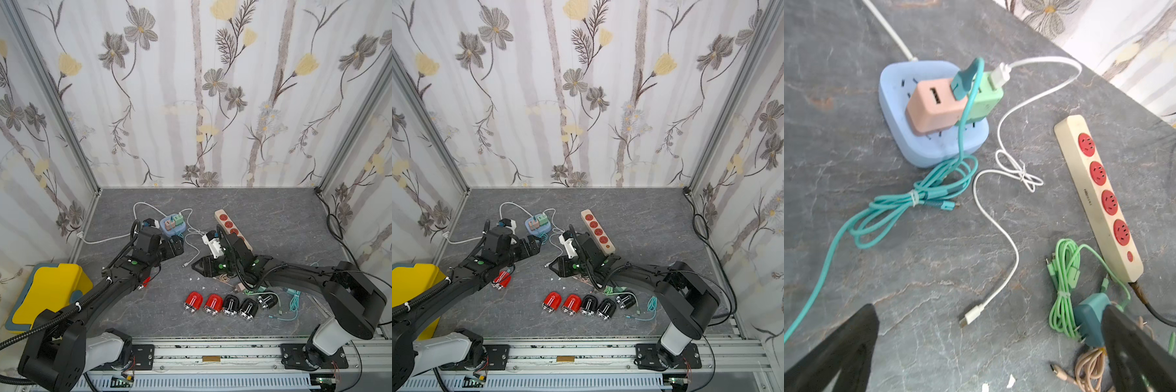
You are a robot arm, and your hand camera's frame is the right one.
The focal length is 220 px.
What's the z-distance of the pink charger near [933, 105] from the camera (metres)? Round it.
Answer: approx. 0.17 metres
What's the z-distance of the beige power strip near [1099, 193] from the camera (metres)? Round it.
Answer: approx. 0.32 metres
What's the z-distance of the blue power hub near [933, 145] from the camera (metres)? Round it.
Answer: approx. 0.21 metres
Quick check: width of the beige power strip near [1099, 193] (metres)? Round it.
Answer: approx. 0.05 metres
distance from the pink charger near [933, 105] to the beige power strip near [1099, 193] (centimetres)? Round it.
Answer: approx. 26 centimetres
